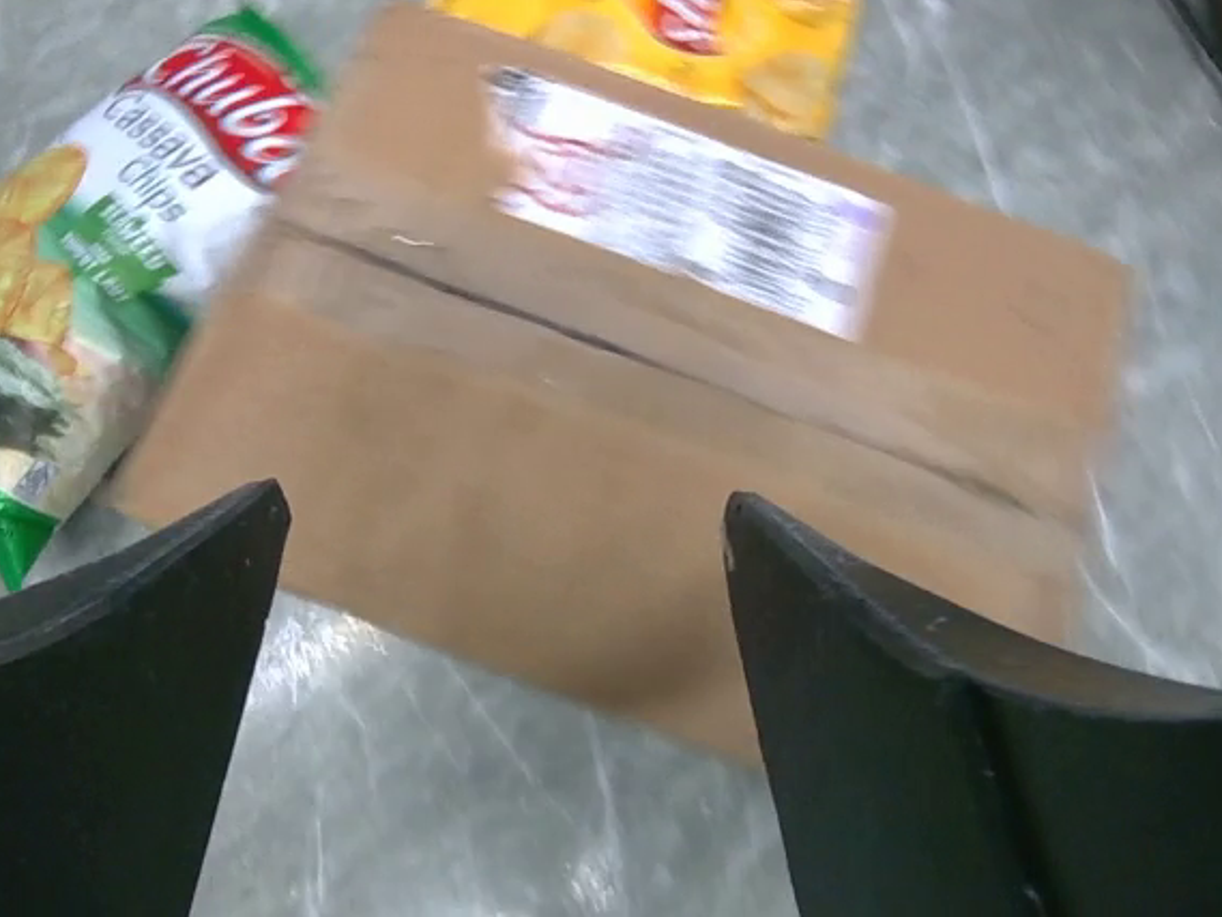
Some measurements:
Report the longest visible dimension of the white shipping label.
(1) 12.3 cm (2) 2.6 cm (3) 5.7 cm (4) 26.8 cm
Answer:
(1) 12.3 cm
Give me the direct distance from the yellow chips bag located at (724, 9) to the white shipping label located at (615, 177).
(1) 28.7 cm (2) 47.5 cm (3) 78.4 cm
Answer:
(1) 28.7 cm
